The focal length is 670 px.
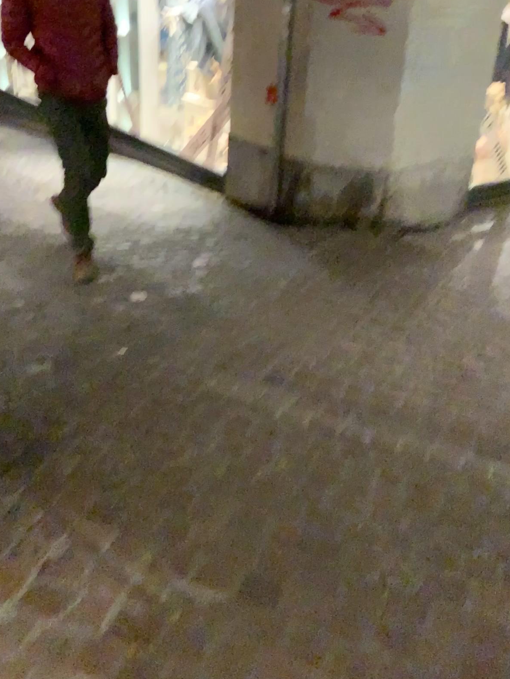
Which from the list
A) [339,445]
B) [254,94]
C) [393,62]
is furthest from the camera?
[254,94]

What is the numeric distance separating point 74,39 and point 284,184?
1.87m

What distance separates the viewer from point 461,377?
2.82 meters

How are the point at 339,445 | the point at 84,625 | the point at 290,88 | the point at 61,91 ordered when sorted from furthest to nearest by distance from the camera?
the point at 290,88, the point at 61,91, the point at 339,445, the point at 84,625

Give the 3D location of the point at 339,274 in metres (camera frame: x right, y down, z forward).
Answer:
(0.47, -0.37, 3.80)

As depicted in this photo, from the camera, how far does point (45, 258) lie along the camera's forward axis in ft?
12.6

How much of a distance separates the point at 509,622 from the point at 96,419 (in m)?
1.38

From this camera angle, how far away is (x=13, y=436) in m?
2.18

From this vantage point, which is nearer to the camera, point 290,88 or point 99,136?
point 99,136

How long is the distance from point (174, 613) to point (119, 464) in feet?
1.96

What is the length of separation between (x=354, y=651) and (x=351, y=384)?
4.15 feet

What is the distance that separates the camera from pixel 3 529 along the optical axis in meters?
1.79

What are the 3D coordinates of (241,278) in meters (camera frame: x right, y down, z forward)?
(-0.07, -0.34, 3.66)

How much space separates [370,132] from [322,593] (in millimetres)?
3350

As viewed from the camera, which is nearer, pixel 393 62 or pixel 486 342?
pixel 486 342

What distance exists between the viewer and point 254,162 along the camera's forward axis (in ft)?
16.1

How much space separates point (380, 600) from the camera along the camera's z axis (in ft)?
5.56

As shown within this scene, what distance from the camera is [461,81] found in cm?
447

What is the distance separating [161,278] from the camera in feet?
11.8

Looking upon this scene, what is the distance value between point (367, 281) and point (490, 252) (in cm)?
117

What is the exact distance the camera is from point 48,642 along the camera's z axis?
1495mm

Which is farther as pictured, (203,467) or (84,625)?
(203,467)

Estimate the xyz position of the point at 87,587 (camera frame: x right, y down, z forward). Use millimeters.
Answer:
(-400, 591, 1638)
